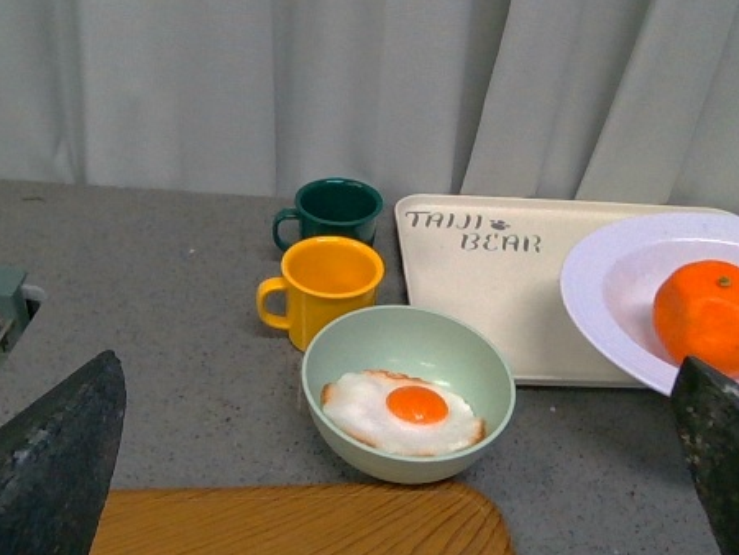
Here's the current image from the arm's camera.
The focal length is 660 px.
**Question:** Pixel column 125, row 15 is how far from the plate near column 629, row 304?
**Answer:** Around 509 millimetres.

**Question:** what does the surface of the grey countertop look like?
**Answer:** It's grey with small dark speckles all over.

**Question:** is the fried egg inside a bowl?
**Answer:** Yes, it's in the bowl.

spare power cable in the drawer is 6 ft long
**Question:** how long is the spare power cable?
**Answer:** 6 ft

**Question:** Looking at this photo, what's the depth of the plate near column 629, row 304?
**Answer:** Around 500 millimetres.

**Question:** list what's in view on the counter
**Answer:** A dark green mug, a yellow mug, a pale green bowl with a fried egg, a beige tray, a pale lavender dish with an orange fruit, and a wooden board.

**Question:** I'd like to know the distance between pixel column 317, row 473 and pixel column 390, row 452.
**Answer:** Around 52 millimetres.

